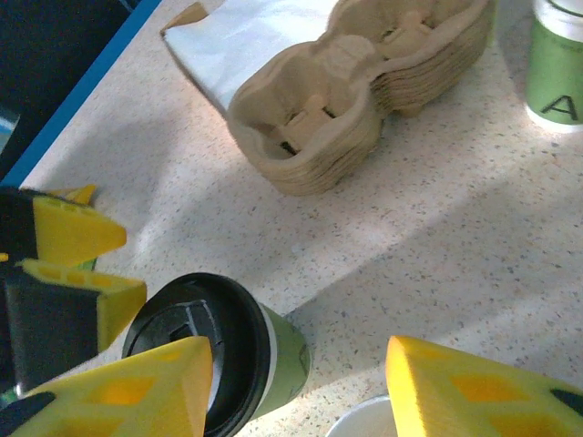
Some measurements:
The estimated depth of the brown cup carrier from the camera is 31 centimeters.
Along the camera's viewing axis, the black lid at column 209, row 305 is 17 centimeters out.
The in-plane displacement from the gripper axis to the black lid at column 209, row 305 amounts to 4 centimeters left and 4 centimeters down.
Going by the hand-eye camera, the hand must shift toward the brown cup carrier up.
